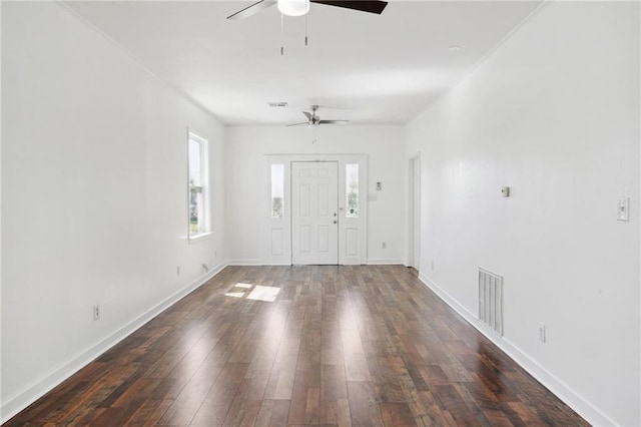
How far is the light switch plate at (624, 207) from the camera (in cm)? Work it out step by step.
Edge pixels: (623, 198), (623, 221)
Actual span ≈ 11.9 cm
Span in pixels = 221 - 198 = 23 px
Focal length ≈ 430 px
Distance = focal length × actual span / span in pixels = 430 × 11.9 / 23 = 222.5 cm
